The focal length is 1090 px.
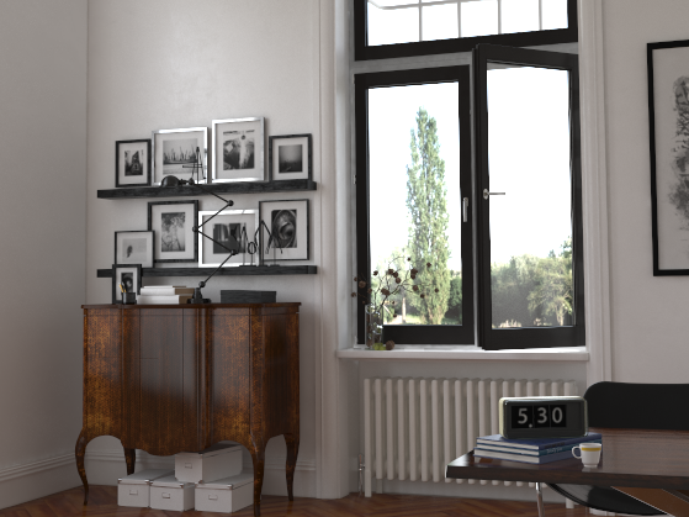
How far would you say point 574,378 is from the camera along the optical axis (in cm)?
664

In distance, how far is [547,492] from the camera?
666 centimetres

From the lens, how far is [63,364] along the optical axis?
724 cm

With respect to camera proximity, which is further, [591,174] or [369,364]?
[369,364]

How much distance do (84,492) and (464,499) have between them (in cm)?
243

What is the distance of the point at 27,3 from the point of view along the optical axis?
22.7ft

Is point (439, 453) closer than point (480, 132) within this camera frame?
No

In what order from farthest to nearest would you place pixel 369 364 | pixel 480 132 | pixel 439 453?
pixel 369 364 → pixel 439 453 → pixel 480 132

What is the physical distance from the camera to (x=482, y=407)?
6576 mm

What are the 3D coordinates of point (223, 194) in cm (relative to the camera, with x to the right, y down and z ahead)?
(-78, -41, 706)

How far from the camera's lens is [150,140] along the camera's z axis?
7.30m

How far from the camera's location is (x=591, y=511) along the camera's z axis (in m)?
6.23

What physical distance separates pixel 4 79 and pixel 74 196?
3.23 feet

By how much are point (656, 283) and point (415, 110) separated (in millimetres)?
1884

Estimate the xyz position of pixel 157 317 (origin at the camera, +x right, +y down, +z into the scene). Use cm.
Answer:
(-110, 34, 647)

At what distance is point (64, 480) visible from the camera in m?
7.22

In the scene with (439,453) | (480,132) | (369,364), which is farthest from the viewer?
(369,364)

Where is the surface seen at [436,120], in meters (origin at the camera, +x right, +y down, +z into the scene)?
(0.59, -0.88, 6.88)

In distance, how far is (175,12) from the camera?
7276mm

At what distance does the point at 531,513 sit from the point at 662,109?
241cm

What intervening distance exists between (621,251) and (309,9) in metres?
2.48

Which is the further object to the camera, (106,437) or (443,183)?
(106,437)

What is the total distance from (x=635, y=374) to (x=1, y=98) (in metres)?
4.10
